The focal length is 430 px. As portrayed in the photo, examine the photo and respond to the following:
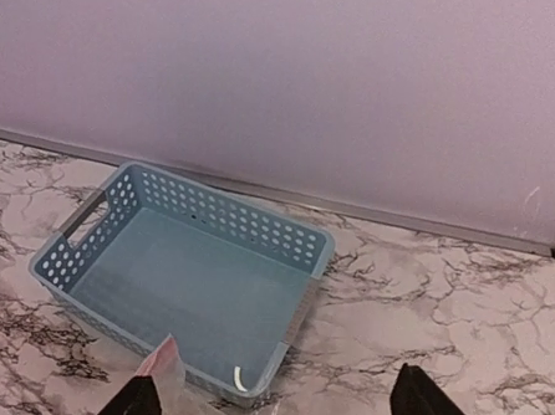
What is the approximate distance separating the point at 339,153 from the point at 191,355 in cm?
32.9

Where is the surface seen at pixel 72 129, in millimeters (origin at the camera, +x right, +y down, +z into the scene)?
(-360, -133, 687)

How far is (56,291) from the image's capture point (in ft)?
1.338

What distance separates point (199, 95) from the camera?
571 millimetres

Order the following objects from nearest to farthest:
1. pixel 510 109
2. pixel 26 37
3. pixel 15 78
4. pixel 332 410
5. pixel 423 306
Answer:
pixel 332 410 → pixel 510 109 → pixel 423 306 → pixel 26 37 → pixel 15 78

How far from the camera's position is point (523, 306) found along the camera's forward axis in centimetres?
51.6

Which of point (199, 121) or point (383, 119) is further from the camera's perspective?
point (199, 121)

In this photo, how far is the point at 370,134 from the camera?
55.1 cm

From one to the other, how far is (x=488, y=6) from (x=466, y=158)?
211 millimetres

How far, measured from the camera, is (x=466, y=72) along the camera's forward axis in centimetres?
45.2

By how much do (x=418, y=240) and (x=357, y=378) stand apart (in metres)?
0.228

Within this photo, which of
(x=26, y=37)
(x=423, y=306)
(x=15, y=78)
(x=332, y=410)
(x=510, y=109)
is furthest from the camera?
(x=15, y=78)

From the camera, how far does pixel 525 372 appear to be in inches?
17.73

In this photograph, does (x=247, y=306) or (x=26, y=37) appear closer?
(x=247, y=306)

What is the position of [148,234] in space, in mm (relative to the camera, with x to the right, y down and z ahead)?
(-176, 38, 570)

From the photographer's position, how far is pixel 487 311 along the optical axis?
511mm

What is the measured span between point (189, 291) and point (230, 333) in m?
0.076

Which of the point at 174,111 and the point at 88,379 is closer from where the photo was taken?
the point at 88,379

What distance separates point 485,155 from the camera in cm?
52.4

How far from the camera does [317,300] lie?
20.50 inches

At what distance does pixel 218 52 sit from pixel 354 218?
0.298m

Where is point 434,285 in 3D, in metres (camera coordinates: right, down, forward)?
(0.208, 0.105, 0.538)

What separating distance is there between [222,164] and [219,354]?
0.996ft
